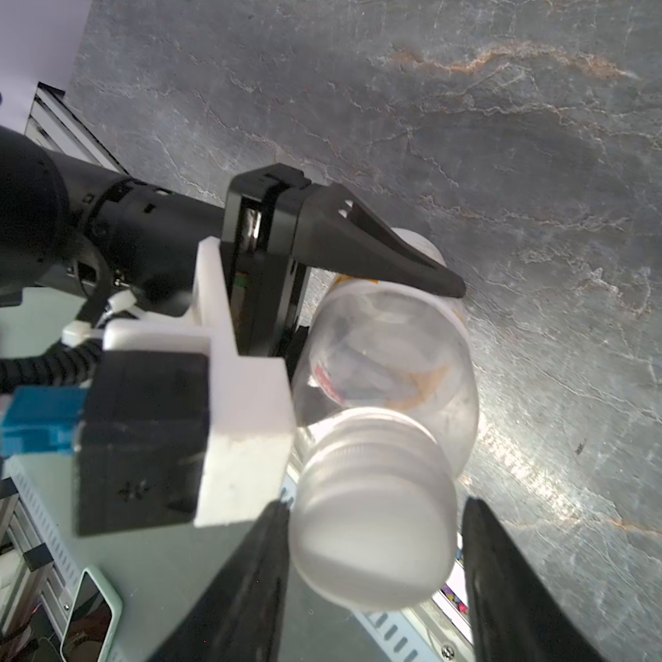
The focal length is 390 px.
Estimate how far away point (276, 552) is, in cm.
8.3
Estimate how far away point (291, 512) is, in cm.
9.2
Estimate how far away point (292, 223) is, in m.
0.14
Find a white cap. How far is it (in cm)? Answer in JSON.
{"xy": [371, 527], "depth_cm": 8.7}
